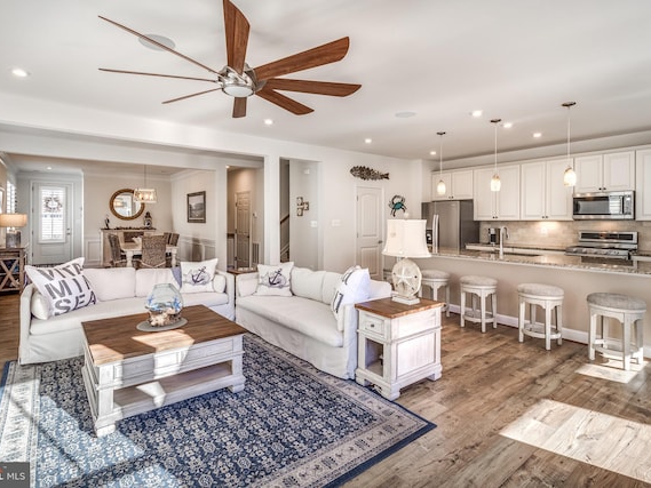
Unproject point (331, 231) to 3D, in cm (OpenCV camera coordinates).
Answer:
(10, -22, 653)

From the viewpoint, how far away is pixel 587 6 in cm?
222

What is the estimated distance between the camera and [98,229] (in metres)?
9.81

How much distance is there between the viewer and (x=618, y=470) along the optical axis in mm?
2067

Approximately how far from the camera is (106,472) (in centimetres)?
193

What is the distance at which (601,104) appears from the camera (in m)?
4.08

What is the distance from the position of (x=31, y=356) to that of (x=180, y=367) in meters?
1.79

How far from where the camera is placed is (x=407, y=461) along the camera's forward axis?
210cm

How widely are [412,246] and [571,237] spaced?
4.65 m

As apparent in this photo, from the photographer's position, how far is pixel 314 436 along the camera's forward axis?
7.62 feet

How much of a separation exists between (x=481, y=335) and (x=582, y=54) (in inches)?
118

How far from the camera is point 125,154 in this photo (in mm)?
6428

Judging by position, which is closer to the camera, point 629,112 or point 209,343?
point 209,343

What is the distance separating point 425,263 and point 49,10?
509cm

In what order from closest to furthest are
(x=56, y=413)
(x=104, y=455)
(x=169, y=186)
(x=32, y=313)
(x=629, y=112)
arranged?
(x=104, y=455), (x=56, y=413), (x=32, y=313), (x=629, y=112), (x=169, y=186)

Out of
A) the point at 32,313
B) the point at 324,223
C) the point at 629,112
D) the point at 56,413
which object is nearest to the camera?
the point at 56,413

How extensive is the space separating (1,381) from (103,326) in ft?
3.31

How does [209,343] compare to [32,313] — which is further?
[32,313]

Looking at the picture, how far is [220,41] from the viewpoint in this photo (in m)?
2.65

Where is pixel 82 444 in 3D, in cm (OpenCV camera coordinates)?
(-146, 121, 217)

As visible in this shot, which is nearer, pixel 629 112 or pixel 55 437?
pixel 55 437

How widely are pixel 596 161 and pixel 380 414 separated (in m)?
5.43

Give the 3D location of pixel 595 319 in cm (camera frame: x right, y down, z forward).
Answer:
(276, 77, 382)
